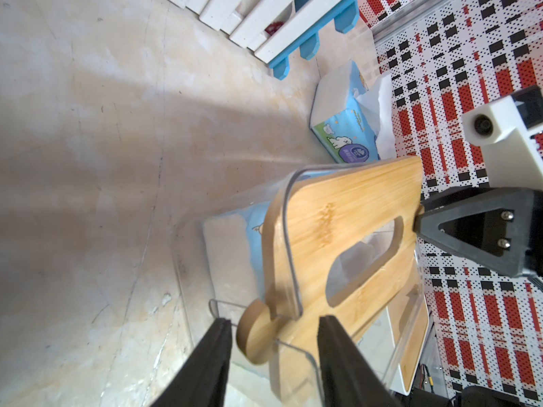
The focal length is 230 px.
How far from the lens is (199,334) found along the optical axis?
0.162 metres

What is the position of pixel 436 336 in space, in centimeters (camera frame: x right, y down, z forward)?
(45.3, 34.2, 62.5)

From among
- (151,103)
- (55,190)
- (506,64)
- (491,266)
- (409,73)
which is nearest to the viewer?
(55,190)

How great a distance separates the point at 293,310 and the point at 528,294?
0.712m

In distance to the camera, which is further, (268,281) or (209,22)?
(209,22)

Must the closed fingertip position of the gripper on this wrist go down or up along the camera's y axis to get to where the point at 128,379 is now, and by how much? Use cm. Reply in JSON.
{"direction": "down", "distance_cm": 4.3}

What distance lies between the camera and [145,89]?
159 mm

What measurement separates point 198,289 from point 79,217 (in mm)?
83

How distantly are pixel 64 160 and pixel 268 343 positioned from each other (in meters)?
0.136

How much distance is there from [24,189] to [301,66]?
31.4 centimetres

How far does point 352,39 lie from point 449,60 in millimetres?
276

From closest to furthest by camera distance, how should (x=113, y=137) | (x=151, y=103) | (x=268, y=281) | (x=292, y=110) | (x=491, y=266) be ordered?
1. (x=268, y=281)
2. (x=113, y=137)
3. (x=151, y=103)
4. (x=491, y=266)
5. (x=292, y=110)

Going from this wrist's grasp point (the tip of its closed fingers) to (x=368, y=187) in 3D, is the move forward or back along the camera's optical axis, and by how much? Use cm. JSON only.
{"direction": "forward", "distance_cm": 4.2}

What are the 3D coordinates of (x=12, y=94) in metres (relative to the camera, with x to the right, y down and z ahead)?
(-0.127, -0.050, 0.113)

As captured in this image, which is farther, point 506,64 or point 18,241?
point 506,64

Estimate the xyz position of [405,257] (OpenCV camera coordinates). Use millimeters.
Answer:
(113, 43, 192)

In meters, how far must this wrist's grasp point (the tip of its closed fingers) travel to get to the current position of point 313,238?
0.040

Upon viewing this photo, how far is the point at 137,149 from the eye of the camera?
150 millimetres

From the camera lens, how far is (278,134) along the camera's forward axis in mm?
258

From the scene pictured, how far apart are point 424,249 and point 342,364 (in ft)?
2.291

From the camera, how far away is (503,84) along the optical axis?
19.99 inches

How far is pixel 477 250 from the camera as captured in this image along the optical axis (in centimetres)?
18.4

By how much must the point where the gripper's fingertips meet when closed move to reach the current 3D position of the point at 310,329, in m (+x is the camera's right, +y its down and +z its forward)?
(0.017, 0.004, 0.008)

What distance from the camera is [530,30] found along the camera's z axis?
0.475 meters

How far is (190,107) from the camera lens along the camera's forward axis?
18.2cm

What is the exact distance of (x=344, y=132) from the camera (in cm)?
29.2

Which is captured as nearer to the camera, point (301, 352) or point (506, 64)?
point (301, 352)
